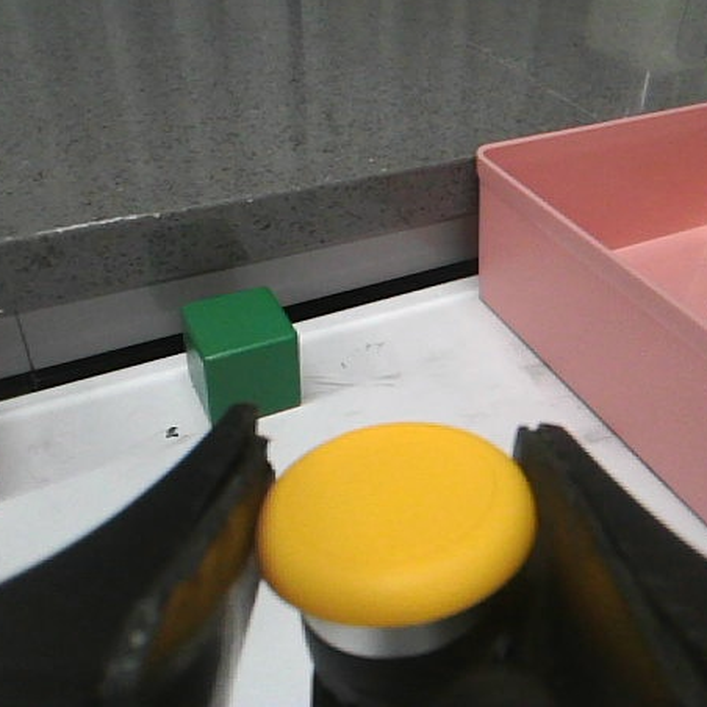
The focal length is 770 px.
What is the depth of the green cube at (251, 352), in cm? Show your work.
Real span ~ 5.9 cm
Edges: (187, 363), (297, 345)
Span in the image = sqrt((297 - 187)**2 + (363 - 345)**2) = 111 px
Distance = focal length * real span / span in the image = 770 * 5.9 / 111 = 40.9 cm
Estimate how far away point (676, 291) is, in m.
0.516
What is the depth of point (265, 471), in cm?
11.0
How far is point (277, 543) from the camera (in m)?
0.097
